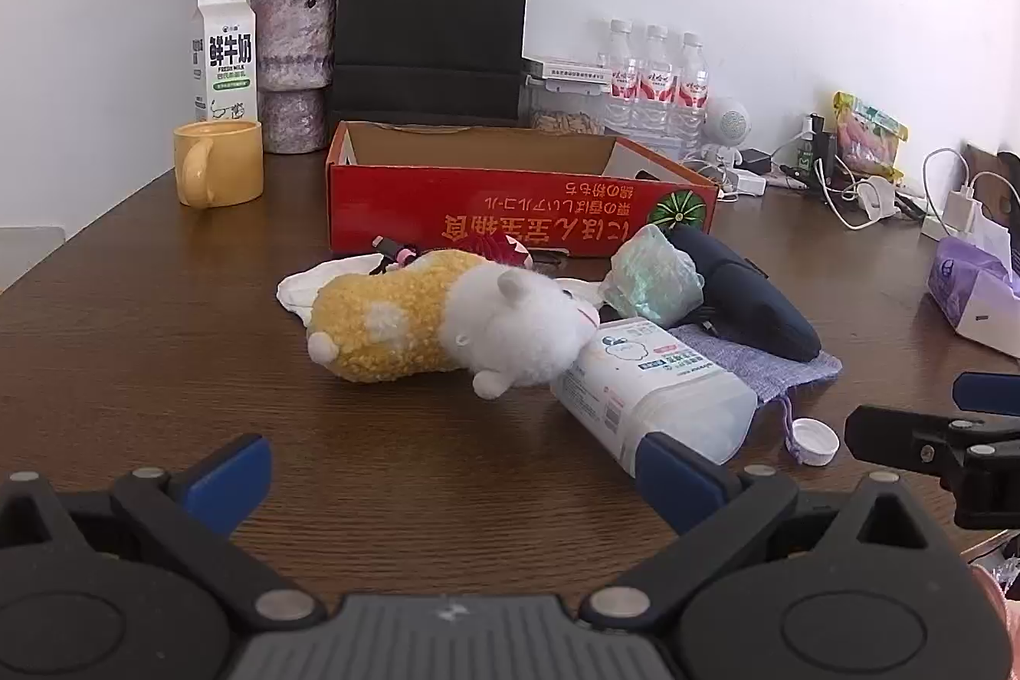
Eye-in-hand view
Q1. relative to the camera, is the yellow-and-white plush toy farther or closer than the red cardboard box located at (x=429, y=187)?
A1. closer

Q2. Hey, how would you shift the milk carton located at (x=225, y=59) so it ends up where the yellow-and-white plush toy located at (x=455, y=308) is? Use the camera's left/right, up/down and forward/back. Answer in centimeters. A rough figure will do.
A2. 29 centimetres to the right, 31 centimetres down, 40 centimetres back

Q3. Moving the red cardboard box located at (x=429, y=187) toward the yellow mug: is that a move to the left or to the right in this view?
A3. left

Q4. On screen, is the yellow-and-white plush toy positioned down or up compared with the red cardboard box located at (x=429, y=187)?
A4. down

Q5. Can you confirm whether the yellow-and-white plush toy is narrower than 3 centimetres? (yes/no)
A5. no

Q6. If a person carried the yellow mug to the yellow-and-white plush toy, would they be moving it farther from the camera or closer to the camera?
A6. closer

Q7. For the yellow-and-white plush toy to reach the yellow mug, which vertical direction in the image does it need to move?
A7. up

